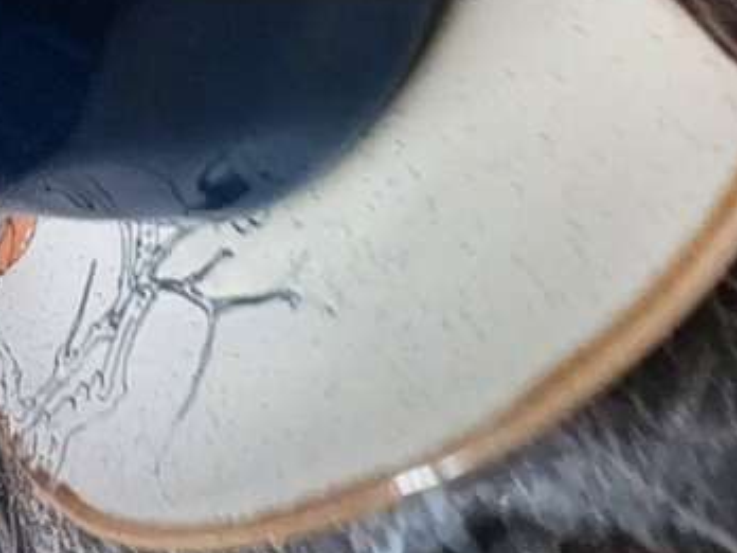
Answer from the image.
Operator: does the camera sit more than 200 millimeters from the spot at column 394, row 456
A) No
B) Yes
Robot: A
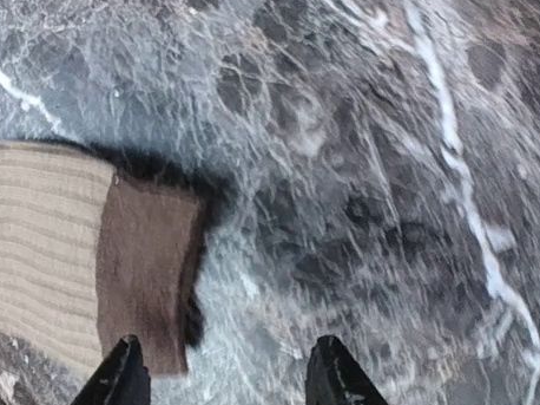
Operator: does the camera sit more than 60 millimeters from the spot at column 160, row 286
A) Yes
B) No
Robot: A
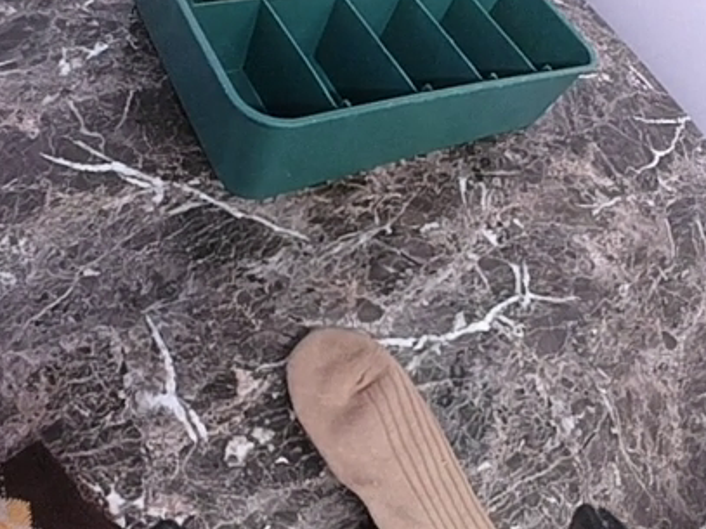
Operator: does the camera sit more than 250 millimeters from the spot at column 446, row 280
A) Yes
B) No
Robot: A
